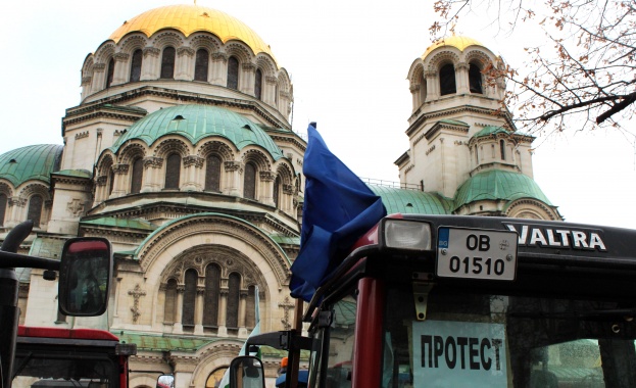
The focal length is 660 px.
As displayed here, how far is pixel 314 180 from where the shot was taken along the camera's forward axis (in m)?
4.19

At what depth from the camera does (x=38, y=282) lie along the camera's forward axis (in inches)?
923

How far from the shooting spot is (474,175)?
34.3m

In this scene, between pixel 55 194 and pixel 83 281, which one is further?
pixel 55 194

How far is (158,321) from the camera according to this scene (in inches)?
885

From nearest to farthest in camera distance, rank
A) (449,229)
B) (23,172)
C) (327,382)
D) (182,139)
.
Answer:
(449,229) < (327,382) < (182,139) < (23,172)

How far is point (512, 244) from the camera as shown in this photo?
2.84m

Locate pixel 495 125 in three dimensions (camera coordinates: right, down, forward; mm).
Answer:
(9702, -3764, 35812)

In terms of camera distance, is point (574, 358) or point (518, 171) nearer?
point (574, 358)

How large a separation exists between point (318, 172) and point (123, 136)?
2648 centimetres

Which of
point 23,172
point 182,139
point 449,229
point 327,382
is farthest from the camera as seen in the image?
point 23,172

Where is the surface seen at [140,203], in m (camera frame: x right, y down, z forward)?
(-6.98, 0.38, 25.77)

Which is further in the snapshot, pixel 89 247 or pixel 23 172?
pixel 23 172

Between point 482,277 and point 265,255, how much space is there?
21.3 m

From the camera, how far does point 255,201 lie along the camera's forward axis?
87.5 feet

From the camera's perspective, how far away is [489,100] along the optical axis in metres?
36.1

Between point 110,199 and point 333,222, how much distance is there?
949 inches

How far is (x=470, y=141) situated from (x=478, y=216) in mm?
32779

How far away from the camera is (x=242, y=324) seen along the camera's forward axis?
77.1 ft

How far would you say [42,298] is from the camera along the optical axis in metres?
23.3

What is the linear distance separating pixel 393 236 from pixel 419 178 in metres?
35.9

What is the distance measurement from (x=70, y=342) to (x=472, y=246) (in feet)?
14.1

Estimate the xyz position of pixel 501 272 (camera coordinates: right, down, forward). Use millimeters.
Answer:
(796, 338, 2842)
